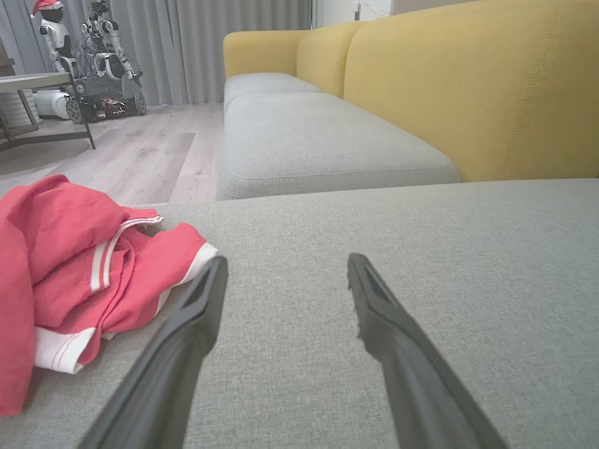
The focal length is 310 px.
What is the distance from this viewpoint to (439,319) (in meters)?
0.24

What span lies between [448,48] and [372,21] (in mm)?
698

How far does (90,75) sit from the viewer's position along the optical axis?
275.4 cm

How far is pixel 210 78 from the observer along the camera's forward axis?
3.42 metres

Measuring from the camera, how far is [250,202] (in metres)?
0.46

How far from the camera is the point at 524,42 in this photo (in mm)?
608

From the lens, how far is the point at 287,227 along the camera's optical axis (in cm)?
37.0

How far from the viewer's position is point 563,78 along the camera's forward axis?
59.3 cm

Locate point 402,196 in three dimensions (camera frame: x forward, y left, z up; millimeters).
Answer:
(457, -151, 41)

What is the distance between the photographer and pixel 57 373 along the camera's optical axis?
0.664 feet

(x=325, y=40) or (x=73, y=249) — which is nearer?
(x=73, y=249)

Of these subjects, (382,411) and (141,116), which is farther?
(141,116)

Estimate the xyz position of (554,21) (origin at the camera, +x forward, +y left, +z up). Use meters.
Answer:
(0.572, -0.473, 0.378)

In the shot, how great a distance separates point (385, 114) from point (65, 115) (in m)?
2.98

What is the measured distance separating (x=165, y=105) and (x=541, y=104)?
11.829 ft

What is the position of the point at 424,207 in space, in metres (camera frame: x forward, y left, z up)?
(0.414, -0.166, 0.022)

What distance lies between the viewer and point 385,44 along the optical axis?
1137 millimetres

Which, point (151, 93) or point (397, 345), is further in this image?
point (151, 93)

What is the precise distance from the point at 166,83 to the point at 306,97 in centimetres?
267.4

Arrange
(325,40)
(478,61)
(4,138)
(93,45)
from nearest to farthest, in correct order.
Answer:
(478,61)
(325,40)
(4,138)
(93,45)

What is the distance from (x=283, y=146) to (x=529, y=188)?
0.48 m

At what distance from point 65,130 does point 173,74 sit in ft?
4.41

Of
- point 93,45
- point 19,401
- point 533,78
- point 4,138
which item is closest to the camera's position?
point 19,401
